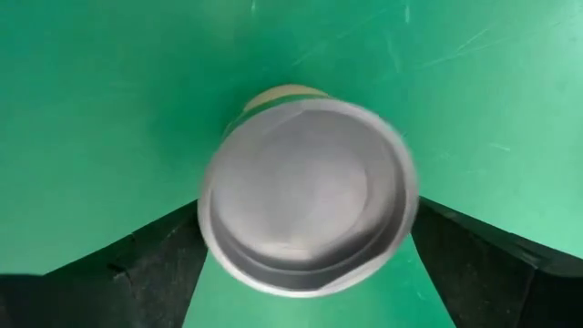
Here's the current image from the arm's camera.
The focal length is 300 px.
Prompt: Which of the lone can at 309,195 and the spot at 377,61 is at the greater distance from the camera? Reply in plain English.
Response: Depth comparison of the lone can at 309,195 and the spot at 377,61: the farther is the spot at 377,61.

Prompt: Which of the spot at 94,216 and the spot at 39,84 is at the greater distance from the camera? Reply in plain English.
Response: Depth comparison of the spot at 94,216 and the spot at 39,84: the farther is the spot at 94,216.

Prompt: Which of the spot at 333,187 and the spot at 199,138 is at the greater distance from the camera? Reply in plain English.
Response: Depth comparison of the spot at 333,187 and the spot at 199,138: the farther is the spot at 199,138.

